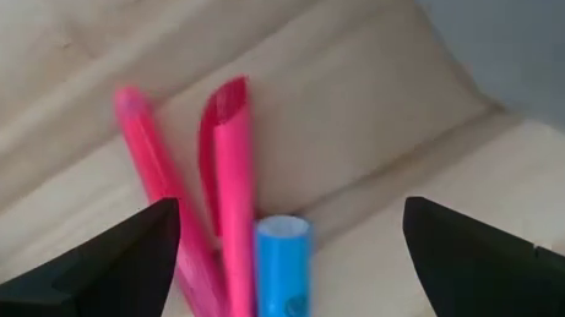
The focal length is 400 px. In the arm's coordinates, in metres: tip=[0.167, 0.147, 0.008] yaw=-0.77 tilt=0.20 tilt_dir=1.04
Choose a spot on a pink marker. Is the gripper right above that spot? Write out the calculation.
Pink marker: pixel (199, 273)
Where the gripper would land: (294, 191)
Offset right in the picture ≈ -0.033 m
Offset up in the picture ≈ -0.029 m
Picture right, in the arm's axes = (cos(yaw), sin(yaw)) = (cos(-0.77), sin(-0.77)) = (0.718, -0.696)
Picture up, in the arm's axes = (-sin(yaw), cos(yaw)) = (0.696, 0.718)
Move = offset right × picture right + offset up × picture up = -0.033 × (0.718, -0.696) + (-0.029) × (0.696, 0.718) = (-0.044, 0.002) m
Goal = tip + move = (0.167, 0.147) + (-0.044, 0.002) = (0.123, 0.149) m
Distance to move = √((-0.044)² + 0.002²) = 0.044 m
Lined up (within 0.02 m)? 0.044 ≥ 0.02, so no
